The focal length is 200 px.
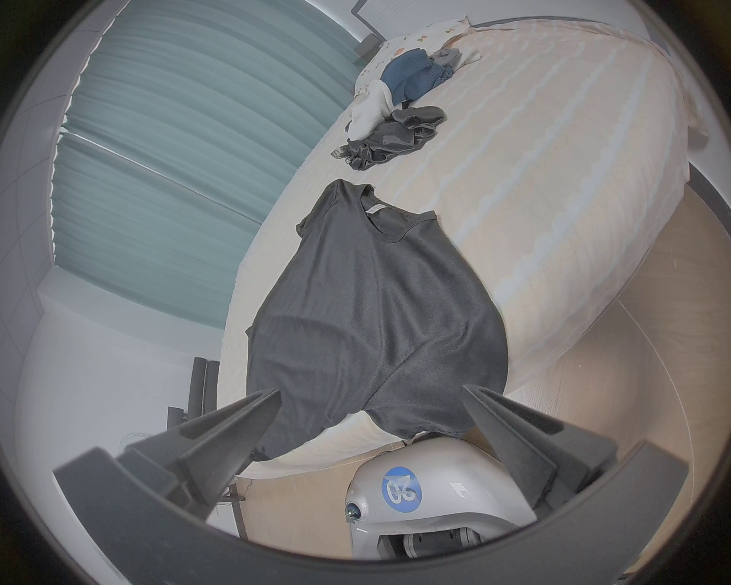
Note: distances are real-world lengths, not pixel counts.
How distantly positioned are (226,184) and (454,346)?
1865mm

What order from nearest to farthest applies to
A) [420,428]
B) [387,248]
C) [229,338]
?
[420,428], [387,248], [229,338]

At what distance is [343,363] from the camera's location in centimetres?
25.1

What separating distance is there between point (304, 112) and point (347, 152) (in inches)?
49.98

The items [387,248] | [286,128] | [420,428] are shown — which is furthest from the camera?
[286,128]

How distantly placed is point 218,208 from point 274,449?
1820 millimetres

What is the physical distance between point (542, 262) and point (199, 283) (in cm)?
255.4

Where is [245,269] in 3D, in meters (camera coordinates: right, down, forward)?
(-0.791, -0.151, 1.191)

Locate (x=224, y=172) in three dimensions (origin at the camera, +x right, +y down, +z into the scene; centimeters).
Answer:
(-110.2, -93.4, 120.3)

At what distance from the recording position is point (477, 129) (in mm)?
224

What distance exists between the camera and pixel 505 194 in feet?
0.562

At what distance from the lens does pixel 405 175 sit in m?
0.309

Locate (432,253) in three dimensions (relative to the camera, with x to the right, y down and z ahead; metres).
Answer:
(0.075, -0.043, 0.209)

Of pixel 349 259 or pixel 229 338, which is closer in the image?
pixel 349 259

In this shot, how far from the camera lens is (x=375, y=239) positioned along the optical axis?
11.68 inches

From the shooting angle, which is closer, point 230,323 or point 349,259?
point 349,259

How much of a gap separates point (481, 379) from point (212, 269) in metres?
2.334

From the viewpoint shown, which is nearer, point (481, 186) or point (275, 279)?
point (481, 186)

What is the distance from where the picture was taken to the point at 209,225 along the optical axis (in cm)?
143.7

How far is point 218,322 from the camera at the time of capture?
2.260 meters

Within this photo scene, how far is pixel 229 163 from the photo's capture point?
117.9 centimetres

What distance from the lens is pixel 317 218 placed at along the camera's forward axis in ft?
1.551
